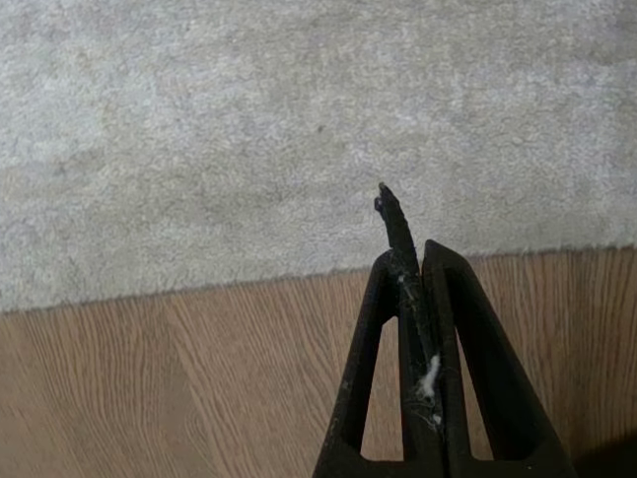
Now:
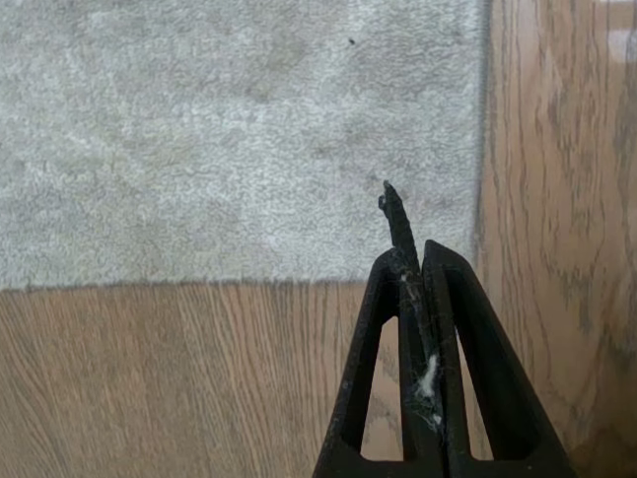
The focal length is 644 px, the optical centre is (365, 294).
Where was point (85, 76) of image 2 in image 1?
[420, 50]
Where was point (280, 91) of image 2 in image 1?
[627, 51]
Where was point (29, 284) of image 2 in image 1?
[334, 268]
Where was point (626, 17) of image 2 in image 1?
out of view
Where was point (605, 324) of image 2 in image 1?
out of view
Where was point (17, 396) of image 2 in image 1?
[303, 380]
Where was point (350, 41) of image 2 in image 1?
out of view
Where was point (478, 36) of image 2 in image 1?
out of view
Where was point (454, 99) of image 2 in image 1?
out of view
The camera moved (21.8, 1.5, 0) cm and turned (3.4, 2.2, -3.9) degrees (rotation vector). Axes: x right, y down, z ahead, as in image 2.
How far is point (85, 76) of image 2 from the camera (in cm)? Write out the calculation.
Match in image 1: (420, 50)
Lens distortion: small
Corrected for the turn = (420, 50) rotated by (-3.4, -2.2, 3.9) degrees = (409, 97)
Disparity in x = 409 − 85 = 324 px
Pixels from centre = 409 − 365 = 44 px
Depth = (focal length × move right − pixels from centre × move ahead) ÷ disparity = (644 × 21.8 − 44 × 0) ÷ 324 = (14039.2 − 0) ÷ 324 = 14039.2 ÷ 324 = 43.3 cm
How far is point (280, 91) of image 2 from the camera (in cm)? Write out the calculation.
Match in image 1: (627, 51)
Lens distortion: small
Corrected for the turn = (627, 51) rotated by (-3.4, -2.2, 3.9) degrees = (608, 114)
Disparity in x = 608 − 280 = 328 px
Pixels from centre = 608 − 365 = 243 px
Depth = (focal length × move right − pixels from centre × move ahead) ÷ disparity = (644 × 21.8 − 243 × 0) ÷ 328 = (14039.2 − 0) ÷ 328 = 14039.2 ÷ 328 = 42.8 cm
